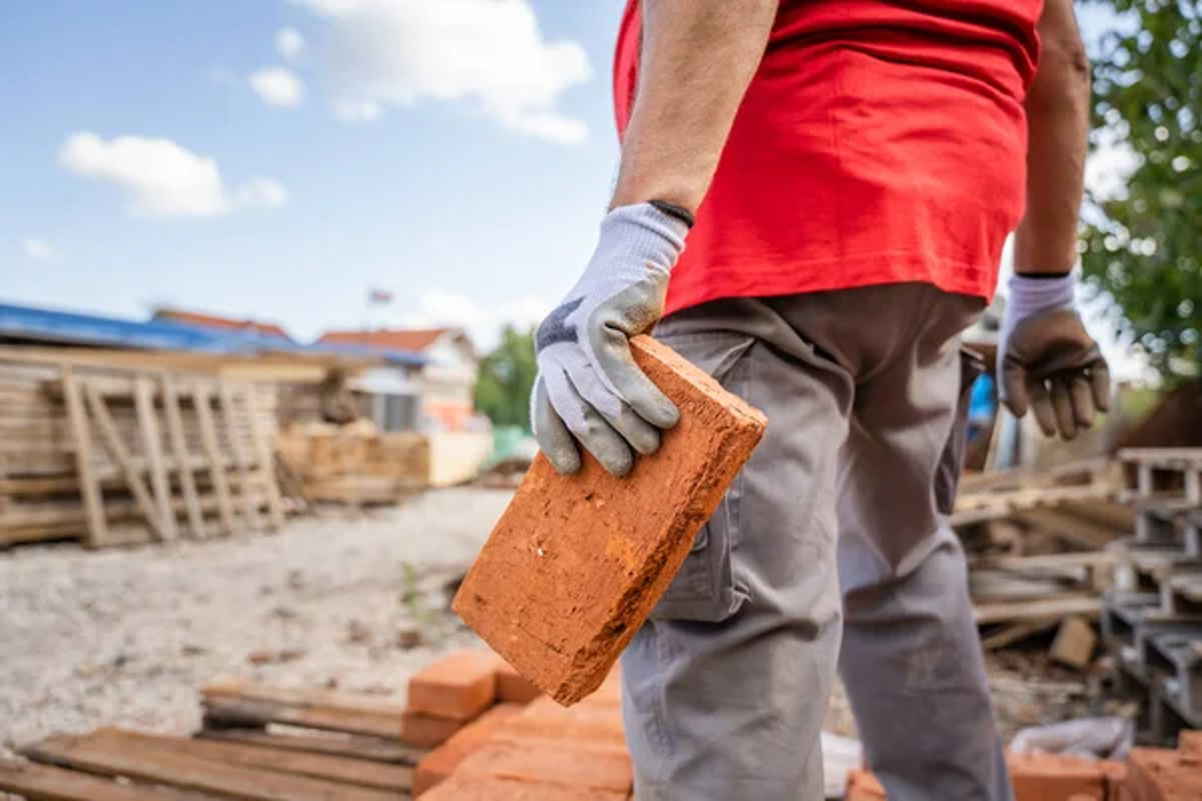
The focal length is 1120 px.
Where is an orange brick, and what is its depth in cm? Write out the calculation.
Location: (606, 537)
Edges: (505, 657), (726, 393)
Apparent size = √((726 − 505)² + (657 − 393)²) = 344 px
Real size ≈ 23.8 cm
Distance from the camera = focal length × real size / apparent size = 1120 × 23.8 / 344 = 77.5 cm
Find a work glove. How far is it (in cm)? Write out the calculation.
Location: (602, 345)
Edges: (575, 471), (644, 203)
Apparent size = √((644 − 575)² + (471 − 203)²) = 277 px
Real size ≈ 19.4 cm
Distance from the camera = focal length × real size / apparent size = 1120 × 19.4 / 277 = 78.4 cm
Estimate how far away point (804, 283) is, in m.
0.85
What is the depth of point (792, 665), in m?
0.82
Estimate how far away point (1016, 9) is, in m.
0.93
